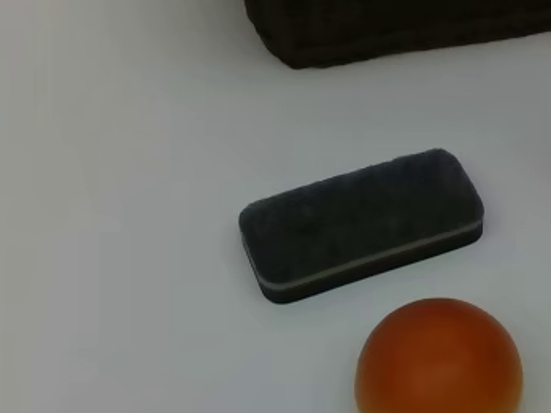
Before I go further, how long is the dark eraser block at (326,235)?

That's around 114 millimetres.

Identify the one closer to the camera: the dark eraser block at (326,235) or the peach-coloured round fruit.

It's the peach-coloured round fruit.

